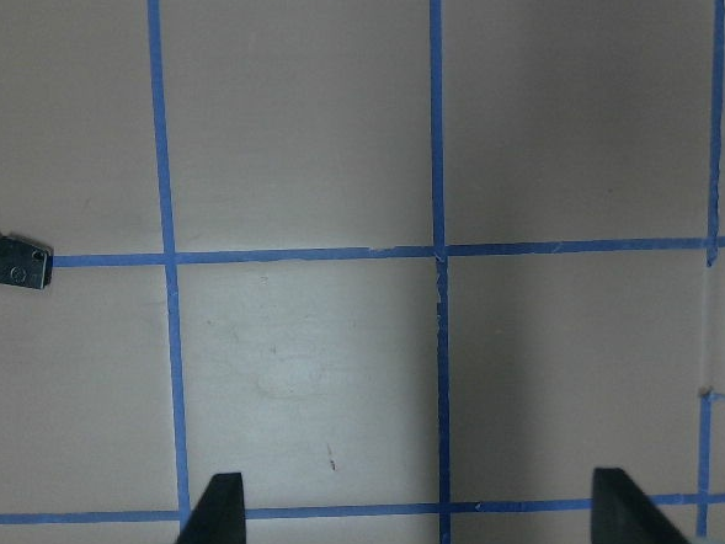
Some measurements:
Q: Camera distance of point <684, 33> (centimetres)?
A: 49.1 centimeters
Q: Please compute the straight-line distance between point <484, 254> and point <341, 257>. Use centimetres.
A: 12.8 centimeters
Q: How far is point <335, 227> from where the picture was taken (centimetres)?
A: 50.8 centimeters
